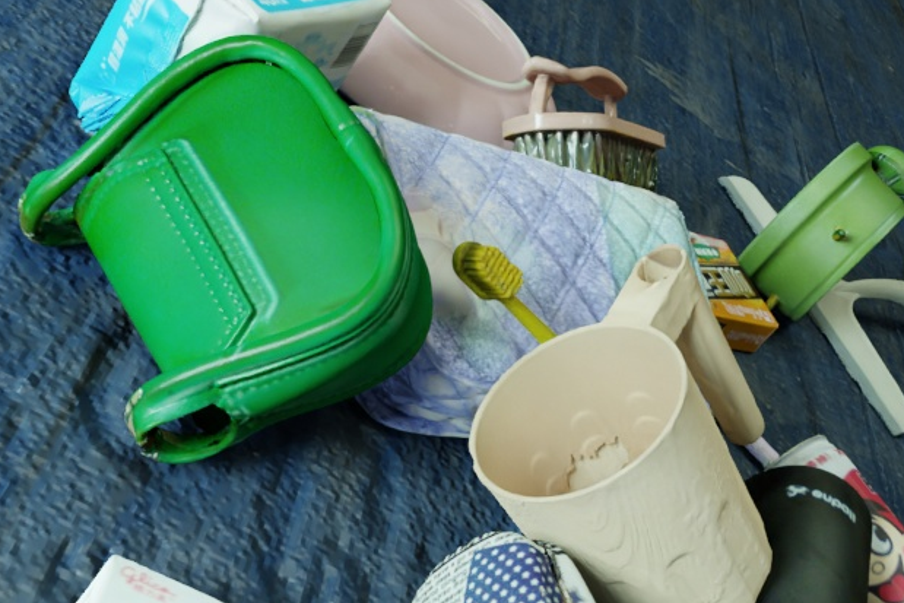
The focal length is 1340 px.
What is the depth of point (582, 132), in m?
0.71
